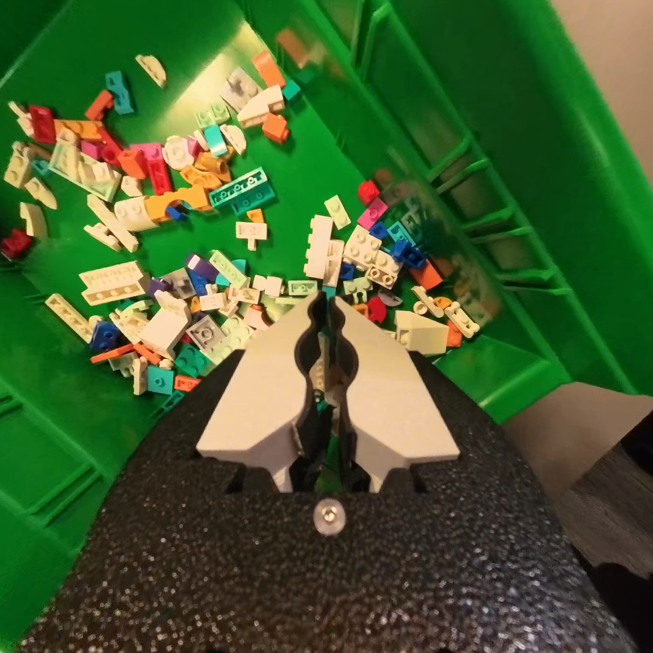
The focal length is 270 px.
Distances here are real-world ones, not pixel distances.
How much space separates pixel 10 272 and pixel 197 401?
0.167 m

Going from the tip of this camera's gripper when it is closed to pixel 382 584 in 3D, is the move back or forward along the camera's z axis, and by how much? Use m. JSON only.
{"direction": "back", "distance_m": 0.110}

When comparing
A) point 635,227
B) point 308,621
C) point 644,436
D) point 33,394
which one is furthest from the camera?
point 644,436

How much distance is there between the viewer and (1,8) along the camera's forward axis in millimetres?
120

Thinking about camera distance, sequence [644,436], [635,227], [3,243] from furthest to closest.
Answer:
1. [644,436]
2. [3,243]
3. [635,227]

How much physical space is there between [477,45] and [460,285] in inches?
3.78

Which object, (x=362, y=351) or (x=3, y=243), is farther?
(x=3, y=243)

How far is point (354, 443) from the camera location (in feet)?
0.235

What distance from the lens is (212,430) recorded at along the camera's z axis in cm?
6.9

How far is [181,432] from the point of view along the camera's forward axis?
68 millimetres

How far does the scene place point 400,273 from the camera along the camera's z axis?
15.7cm

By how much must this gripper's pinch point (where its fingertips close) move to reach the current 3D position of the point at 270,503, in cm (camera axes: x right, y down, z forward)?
(-1.1, 4.8, -10.1)

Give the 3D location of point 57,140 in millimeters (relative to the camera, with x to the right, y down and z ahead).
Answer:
(-135, -93, 137)

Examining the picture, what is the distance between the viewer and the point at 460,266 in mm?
126

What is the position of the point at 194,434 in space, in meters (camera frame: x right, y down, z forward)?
(-0.033, 0.027, 0.068)

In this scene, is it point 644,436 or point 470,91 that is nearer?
point 470,91

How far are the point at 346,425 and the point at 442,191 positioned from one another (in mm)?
88

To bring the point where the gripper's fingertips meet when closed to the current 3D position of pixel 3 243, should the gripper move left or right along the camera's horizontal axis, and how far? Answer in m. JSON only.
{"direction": "left", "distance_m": 0.178}

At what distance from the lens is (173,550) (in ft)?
0.149

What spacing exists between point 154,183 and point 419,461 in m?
0.173

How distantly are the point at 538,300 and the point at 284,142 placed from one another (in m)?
0.139

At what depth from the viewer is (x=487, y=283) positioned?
0.385 feet

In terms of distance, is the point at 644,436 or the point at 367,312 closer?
the point at 367,312

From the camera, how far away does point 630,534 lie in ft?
3.279

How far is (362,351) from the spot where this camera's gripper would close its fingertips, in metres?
0.063

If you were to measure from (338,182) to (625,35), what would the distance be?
156 mm

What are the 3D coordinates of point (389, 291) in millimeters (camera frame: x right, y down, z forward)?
(37, -20, 159)
